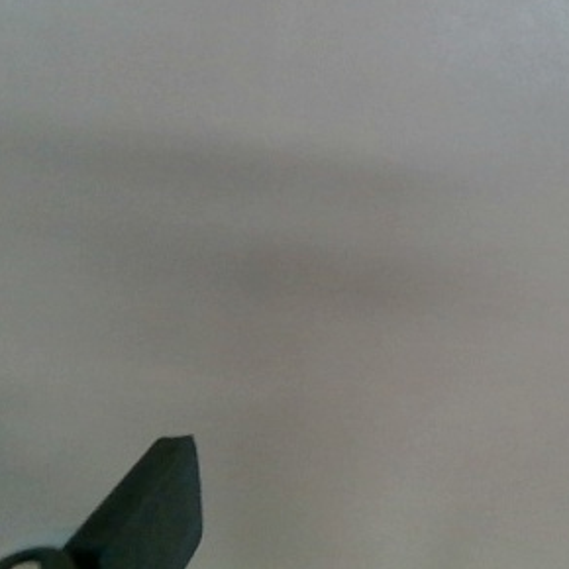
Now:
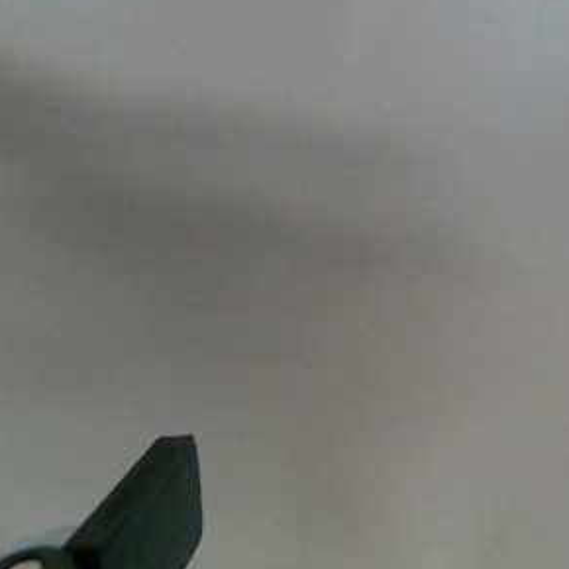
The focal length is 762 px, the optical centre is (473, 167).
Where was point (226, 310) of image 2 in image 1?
[158, 320]
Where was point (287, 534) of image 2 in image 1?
[231, 554]
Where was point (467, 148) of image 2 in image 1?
[400, 142]
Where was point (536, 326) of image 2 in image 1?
[479, 324]
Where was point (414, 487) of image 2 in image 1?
[361, 498]
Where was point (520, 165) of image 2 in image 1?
[455, 158]
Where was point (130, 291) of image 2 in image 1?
[58, 303]
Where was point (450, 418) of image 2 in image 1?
[395, 424]
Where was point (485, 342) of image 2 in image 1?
[427, 343]
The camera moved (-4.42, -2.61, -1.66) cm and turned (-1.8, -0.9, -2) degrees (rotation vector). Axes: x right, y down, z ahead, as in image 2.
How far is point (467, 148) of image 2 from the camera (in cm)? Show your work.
Match in image 1: (400, 142)
Lens distortion: small
Without the rotation = (400, 142) rotated by (1.8, 0.9, 2) degrees = (413, 116)
Parallax in x = 413 - 467 = -54 px
Pixels from centre = 413 - 473 = -60 px
Depth = (focal length * move right - pixels from centre * move ahead) / parallax = (762 * (-4.42) - (-60) * (-1.66)) / (-54) = (-3368.04 - 99.6) / (-54) = -3467.64 / (-54) = 64.2 cm
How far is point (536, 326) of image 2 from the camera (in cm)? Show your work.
Match in image 1: (479, 324)
Lens distortion: small
Without the rotation = (479, 324) rotated by (1.8, 0.9, 2) degrees = (486, 300)
Parallax in x = 486 - 536 = -50 px
Pixels from centre = 486 - 473 = 13 px
Depth = (focal length * move right - pixels from centre * move ahead) / parallax = (762 * (-4.42) - 13 * (-1.66)) / (-50) = (-3368.04 - (-21.58)) / (-50) = -3346.46 / (-50) = 66.9 cm
